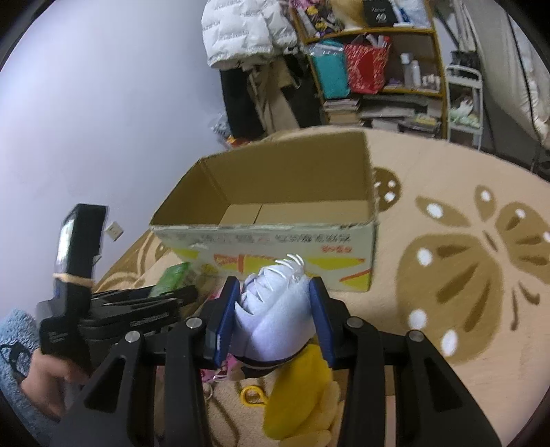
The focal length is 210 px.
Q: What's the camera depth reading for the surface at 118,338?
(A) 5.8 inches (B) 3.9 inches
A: B
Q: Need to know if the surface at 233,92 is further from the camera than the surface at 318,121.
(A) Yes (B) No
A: B
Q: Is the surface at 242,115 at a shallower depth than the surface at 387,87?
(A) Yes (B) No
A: B
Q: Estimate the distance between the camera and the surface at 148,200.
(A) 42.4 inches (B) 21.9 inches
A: A
